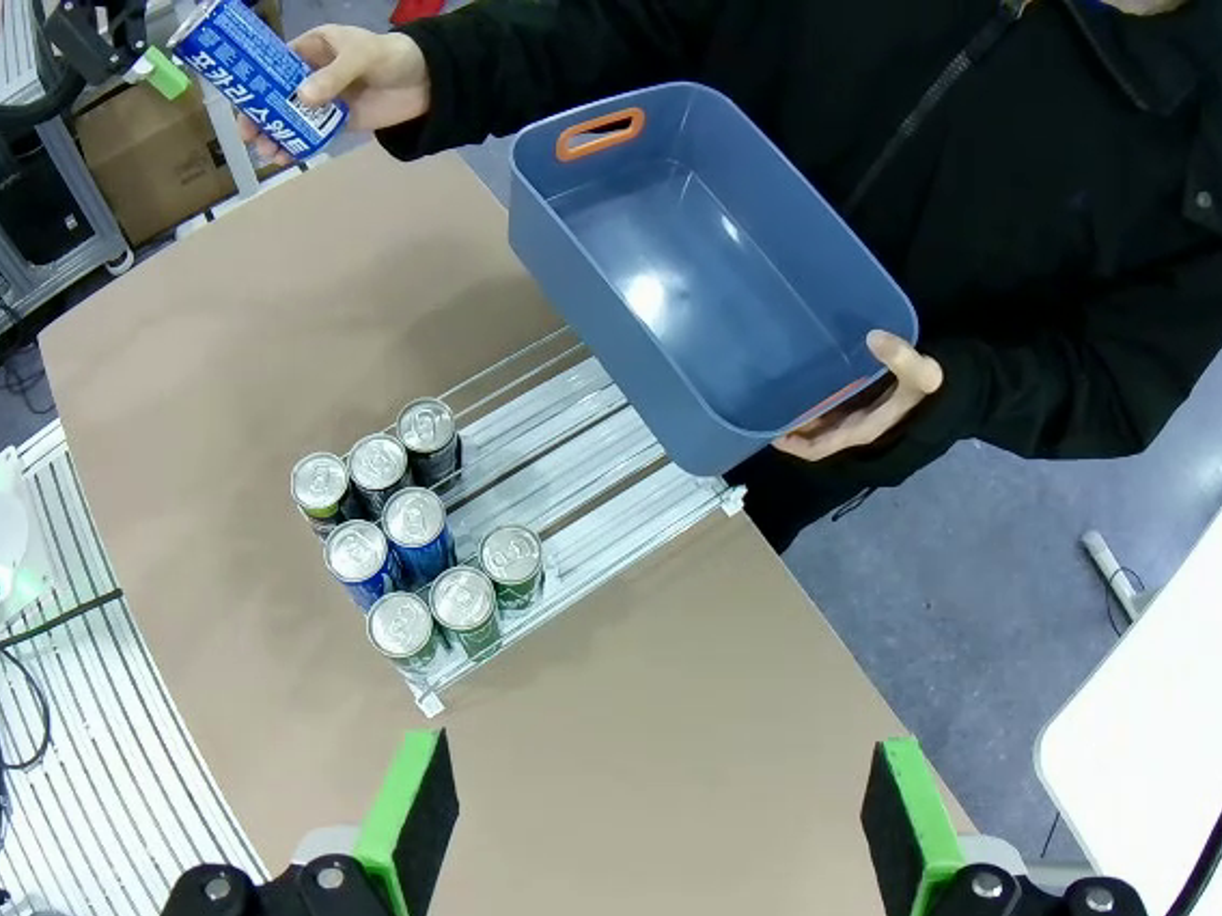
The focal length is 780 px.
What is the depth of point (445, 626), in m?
0.589
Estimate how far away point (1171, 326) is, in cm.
51.9
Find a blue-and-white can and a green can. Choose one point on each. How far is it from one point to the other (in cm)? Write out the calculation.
Blue-and-white can: pixel (227, 44), depth ≈ 35.4 cm
Green can: pixel (462, 593), depth ≈ 59.4 cm
Offset in the image plane ≈ 36.1 cm
Depth offset = 59.4 - 35.4 = 24.0 cm
Straight-line distance = sqrt(offset in the image plane^2 + depth offset^2) = sqrt(36.1^2 + 24.0^2) = 43.3 cm
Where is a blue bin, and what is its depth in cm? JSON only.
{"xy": [716, 285], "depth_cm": 60.1}
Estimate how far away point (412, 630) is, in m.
0.579
